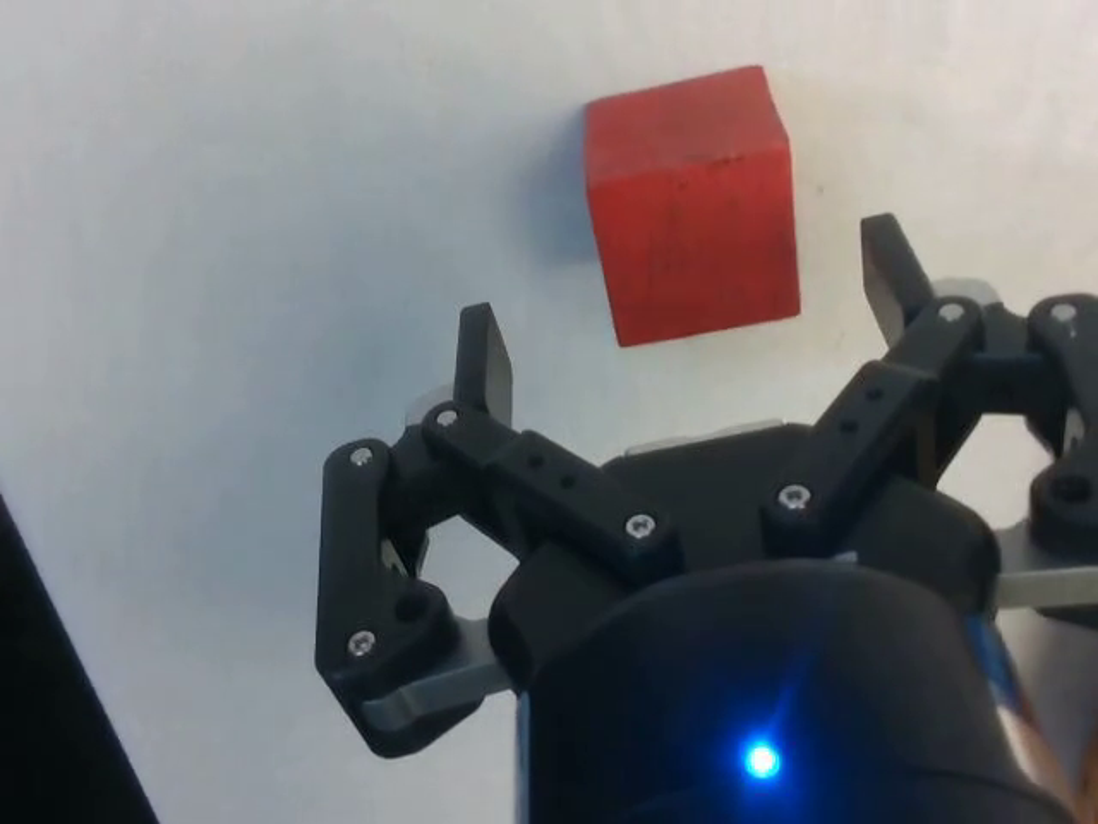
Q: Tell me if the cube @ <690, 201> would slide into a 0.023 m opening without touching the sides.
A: No
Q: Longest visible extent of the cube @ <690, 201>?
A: Best guess, 6.7 cm.
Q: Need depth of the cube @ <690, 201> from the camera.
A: The camera is 24.8 cm from the cube @ <690, 201>.
